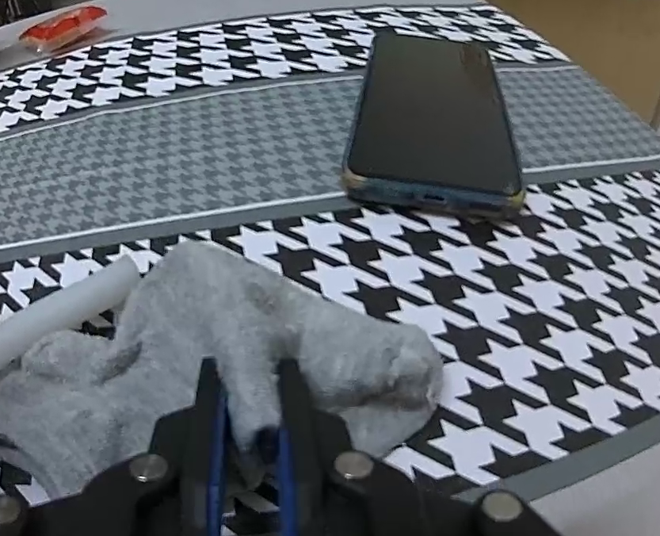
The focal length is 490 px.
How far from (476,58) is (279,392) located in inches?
9.47

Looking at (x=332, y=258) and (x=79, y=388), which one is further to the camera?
(x=332, y=258)

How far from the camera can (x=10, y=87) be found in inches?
11.30

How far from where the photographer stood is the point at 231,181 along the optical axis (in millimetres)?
204

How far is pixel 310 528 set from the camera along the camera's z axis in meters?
0.070

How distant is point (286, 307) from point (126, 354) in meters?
0.050

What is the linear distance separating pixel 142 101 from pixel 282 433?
0.229m

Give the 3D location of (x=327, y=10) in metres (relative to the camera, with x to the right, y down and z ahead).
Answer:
(0.004, -0.205, 0.353)

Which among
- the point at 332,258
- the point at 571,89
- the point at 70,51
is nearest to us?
the point at 332,258

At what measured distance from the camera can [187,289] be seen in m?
0.139

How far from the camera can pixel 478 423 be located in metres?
0.132

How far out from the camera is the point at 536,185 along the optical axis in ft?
0.671

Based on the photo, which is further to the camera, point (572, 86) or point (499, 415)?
point (572, 86)

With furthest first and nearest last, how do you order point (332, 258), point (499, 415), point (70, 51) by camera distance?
point (70, 51)
point (332, 258)
point (499, 415)

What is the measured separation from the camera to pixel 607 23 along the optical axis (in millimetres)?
628

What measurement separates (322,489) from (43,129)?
0.261m

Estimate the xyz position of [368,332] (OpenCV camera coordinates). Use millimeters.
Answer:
(11, 18, 137)

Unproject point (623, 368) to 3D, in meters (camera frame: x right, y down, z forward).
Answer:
(0.102, 0.034, 0.143)

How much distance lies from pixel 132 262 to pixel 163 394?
55 mm

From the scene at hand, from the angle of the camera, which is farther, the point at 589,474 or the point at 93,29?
the point at 93,29

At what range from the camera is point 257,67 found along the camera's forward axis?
28.2cm

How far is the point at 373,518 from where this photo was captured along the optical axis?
70 millimetres
